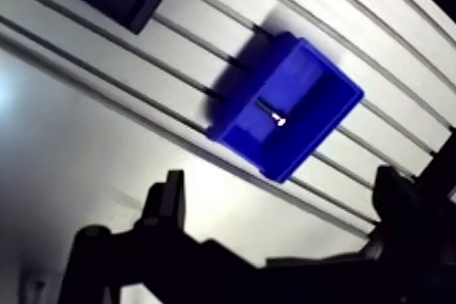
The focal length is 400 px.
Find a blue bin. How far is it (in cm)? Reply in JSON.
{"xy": [296, 81], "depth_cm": 49.6}
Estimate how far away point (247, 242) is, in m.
0.590
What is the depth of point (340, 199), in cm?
57.5
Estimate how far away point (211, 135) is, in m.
0.474
